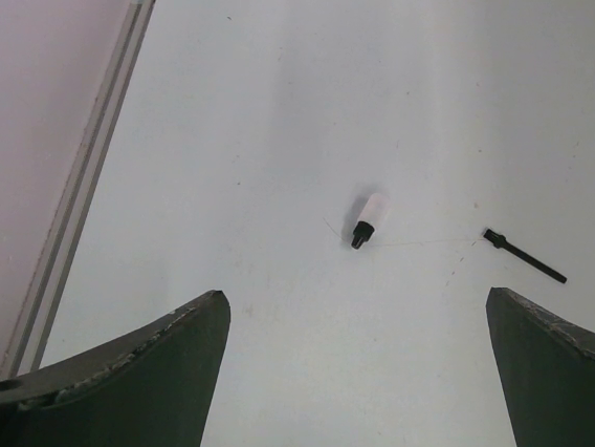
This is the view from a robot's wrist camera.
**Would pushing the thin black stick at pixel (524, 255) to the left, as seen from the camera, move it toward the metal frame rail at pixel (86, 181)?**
yes

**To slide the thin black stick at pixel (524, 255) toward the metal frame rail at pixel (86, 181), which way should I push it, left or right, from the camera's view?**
left

